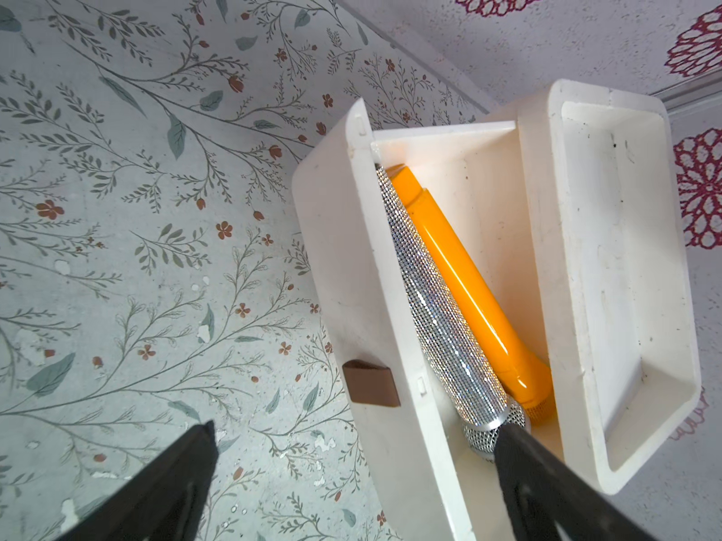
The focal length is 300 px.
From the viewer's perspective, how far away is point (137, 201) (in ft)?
0.879

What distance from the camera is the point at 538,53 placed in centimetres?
51.1

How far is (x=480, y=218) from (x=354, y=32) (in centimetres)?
32.4

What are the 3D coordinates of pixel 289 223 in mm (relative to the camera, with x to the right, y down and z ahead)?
(-83, -50, 346)

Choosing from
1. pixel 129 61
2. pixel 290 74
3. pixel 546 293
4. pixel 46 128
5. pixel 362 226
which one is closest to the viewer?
pixel 362 226

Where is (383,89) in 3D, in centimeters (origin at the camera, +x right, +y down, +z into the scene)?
(3.1, -24.4, 43.1)

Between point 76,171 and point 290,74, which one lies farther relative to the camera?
point 290,74

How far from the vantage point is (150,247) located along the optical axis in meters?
0.271

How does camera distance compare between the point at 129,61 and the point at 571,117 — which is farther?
the point at 129,61

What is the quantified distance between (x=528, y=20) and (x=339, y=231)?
516 mm

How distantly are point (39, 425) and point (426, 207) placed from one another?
0.317 m

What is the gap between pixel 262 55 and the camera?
33.7cm

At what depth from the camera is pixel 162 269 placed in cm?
27.6

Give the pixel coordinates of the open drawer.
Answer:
[342,276]

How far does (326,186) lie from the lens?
165 mm

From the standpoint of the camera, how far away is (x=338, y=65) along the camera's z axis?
1.280ft

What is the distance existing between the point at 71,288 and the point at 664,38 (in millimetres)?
824

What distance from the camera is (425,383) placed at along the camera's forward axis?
0.508 ft
